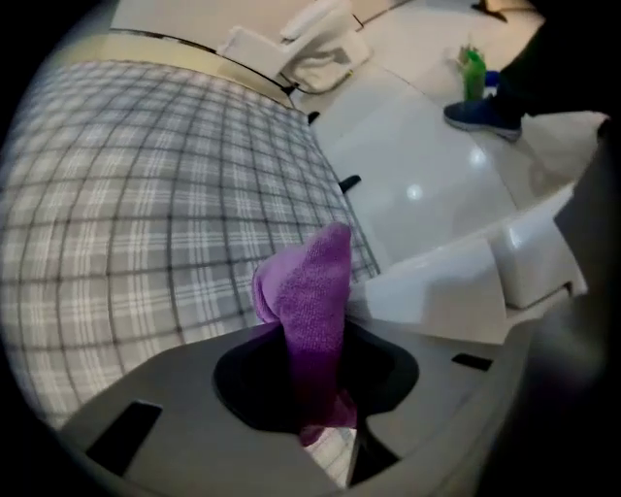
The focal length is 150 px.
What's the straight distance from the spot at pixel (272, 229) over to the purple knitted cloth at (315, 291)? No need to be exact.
23 centimeters
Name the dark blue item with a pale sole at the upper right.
A shoe
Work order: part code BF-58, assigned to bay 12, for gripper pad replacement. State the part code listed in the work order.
BF-58
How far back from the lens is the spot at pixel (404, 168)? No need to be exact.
47 centimeters
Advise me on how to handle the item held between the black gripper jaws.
Keep a firm but gentle grip on the soft fabric so it doesn't slip out or snag.
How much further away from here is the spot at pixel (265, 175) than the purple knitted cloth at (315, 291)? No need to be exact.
25 centimeters
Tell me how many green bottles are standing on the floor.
There is one green bottle on the floor.
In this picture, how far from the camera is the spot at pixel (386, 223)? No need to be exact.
53 centimeters
